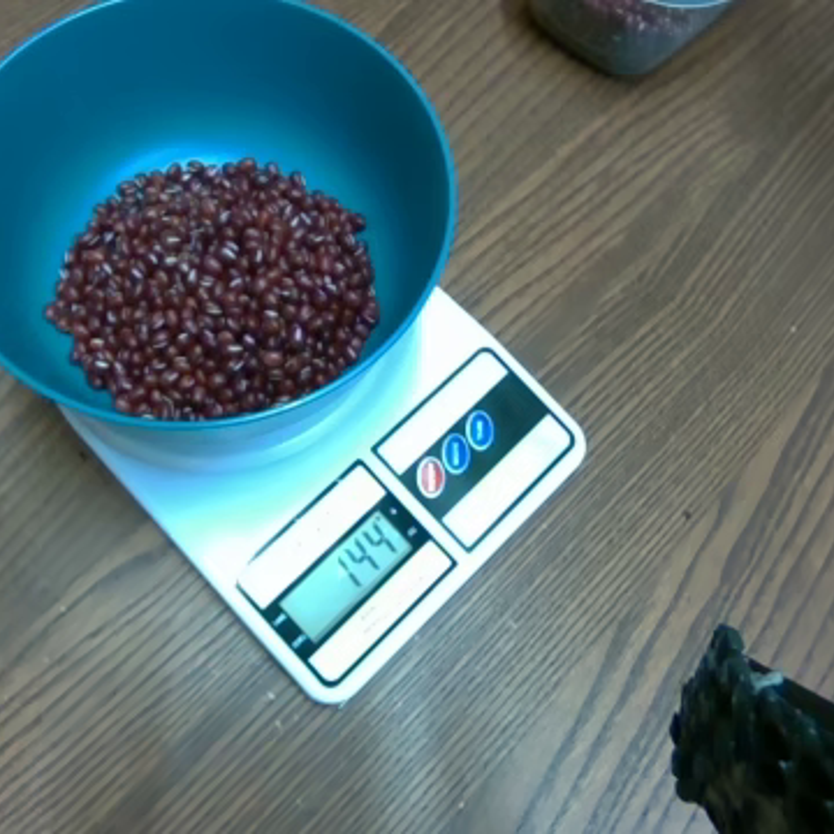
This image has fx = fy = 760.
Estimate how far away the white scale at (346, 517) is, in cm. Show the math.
Physical span: about 15.2 cm
Opposite edges: (195, 564), (474, 320)
Span in the image = sqrt((474 - 195)^2 + (564 - 320)^2) = 371 px
Distance from the camera = focal length * physical span / span in the image = 760 * 15.2 / 371 = 31.1 cm
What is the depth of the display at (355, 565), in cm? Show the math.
Physical span: about 5.2 cm
Opposite edges: (298, 623), (394, 527)
Span in the image = sqrt((394 - 298)^2 + (623 - 527)^2) = 136 px
Distance from the camera = focal length * physical span / span in the image = 760 * 5.2 / 136 = 29.1 cm
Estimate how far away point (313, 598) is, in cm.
28.3
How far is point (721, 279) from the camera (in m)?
0.36
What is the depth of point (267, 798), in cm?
27.4
